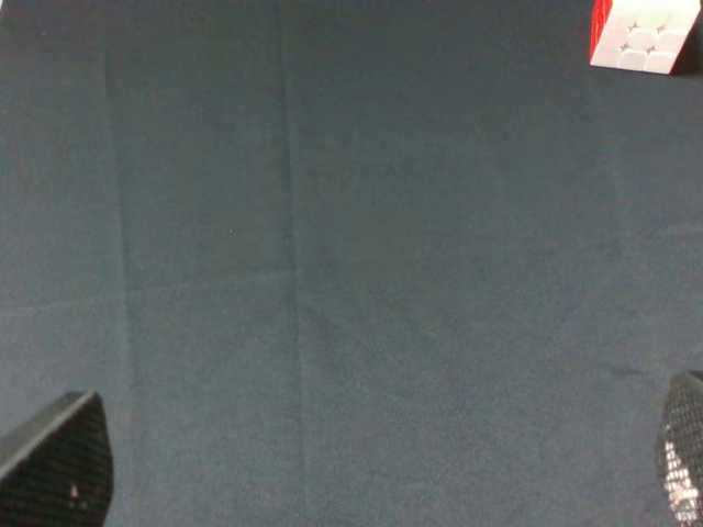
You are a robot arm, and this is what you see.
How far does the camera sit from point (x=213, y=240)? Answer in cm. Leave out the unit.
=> 40.8
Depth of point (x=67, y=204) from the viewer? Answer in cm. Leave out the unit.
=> 42.1
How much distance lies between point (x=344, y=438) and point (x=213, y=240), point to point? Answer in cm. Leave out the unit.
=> 14.6
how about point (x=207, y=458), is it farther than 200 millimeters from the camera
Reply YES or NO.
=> YES
